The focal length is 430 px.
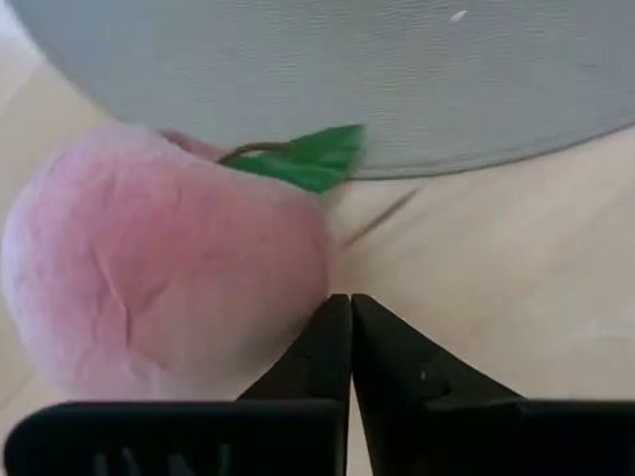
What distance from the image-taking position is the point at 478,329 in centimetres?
15.0

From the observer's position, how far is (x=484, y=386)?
0.063 m

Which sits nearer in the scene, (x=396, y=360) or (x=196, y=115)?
(x=396, y=360)

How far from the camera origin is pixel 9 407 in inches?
6.70

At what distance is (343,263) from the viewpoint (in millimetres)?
153

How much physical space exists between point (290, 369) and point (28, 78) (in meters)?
0.200

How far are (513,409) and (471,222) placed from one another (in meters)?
0.125

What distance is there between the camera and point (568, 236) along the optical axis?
0.492 ft

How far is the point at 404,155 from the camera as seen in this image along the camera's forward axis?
0.493 ft

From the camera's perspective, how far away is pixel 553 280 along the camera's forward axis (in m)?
0.149

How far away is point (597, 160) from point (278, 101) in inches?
4.47

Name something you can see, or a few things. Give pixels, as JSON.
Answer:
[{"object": "pink peach", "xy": [162, 258]}]

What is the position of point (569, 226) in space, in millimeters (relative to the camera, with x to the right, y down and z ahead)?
(87, -4, 150)

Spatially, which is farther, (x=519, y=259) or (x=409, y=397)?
(x=519, y=259)

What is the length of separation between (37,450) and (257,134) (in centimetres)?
13.8

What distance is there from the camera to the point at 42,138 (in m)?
0.184

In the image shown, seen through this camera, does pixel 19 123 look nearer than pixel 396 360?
No

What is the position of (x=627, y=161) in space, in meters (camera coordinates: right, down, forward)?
(0.105, -0.026, 0.147)
